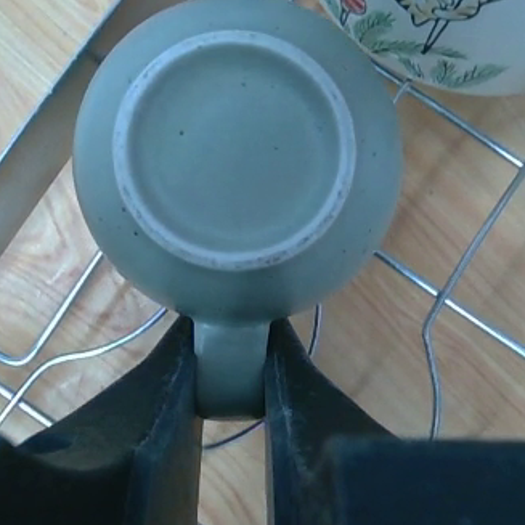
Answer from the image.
> Does the mug seen at (238, 154) fit in 10 cm of space side to side?
yes
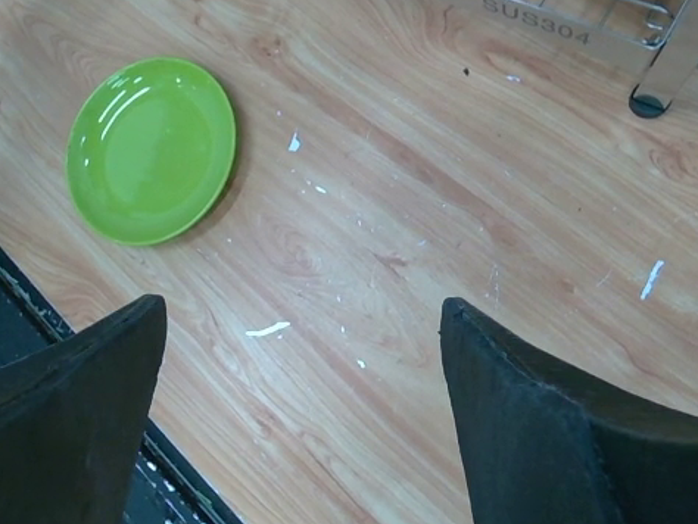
> Does the green plate fit in 8 cm of space side to side?
no
